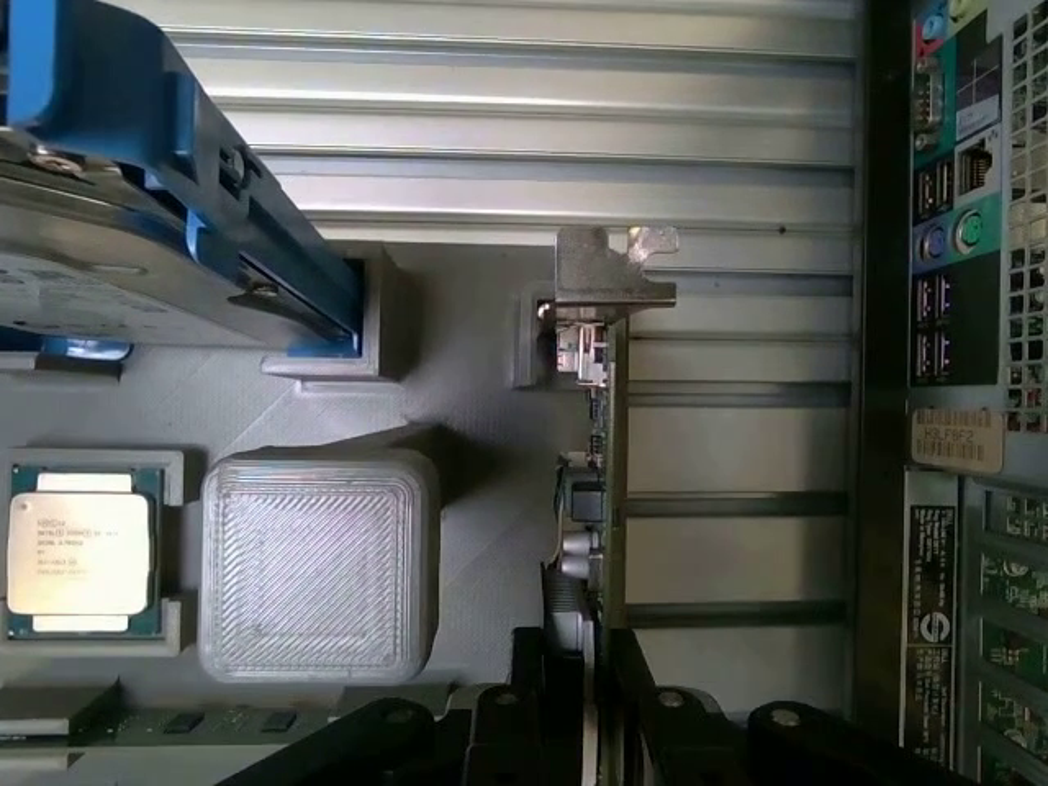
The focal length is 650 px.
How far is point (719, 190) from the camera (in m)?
0.232
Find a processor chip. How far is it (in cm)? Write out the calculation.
Pixel: (77, 547)
Opposite edges: (79, 493), (79, 614)
Size in the image = 614 - 493 = 121 px
Real size: about 3.7 cm
Distance from the camera = focal length * real size / size in the image = 650 * 3.7 / 121 = 19.9 cm
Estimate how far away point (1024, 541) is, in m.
0.192
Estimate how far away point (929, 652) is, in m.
0.212
